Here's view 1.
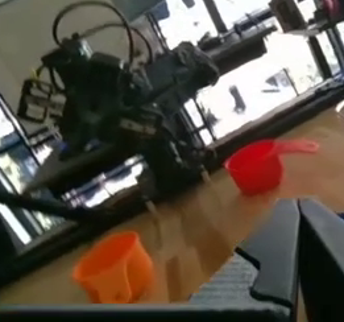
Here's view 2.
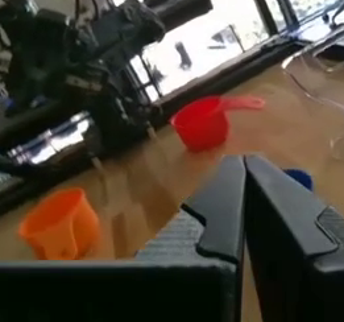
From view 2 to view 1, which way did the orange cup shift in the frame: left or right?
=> right
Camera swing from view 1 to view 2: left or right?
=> right
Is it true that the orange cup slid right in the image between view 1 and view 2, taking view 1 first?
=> no
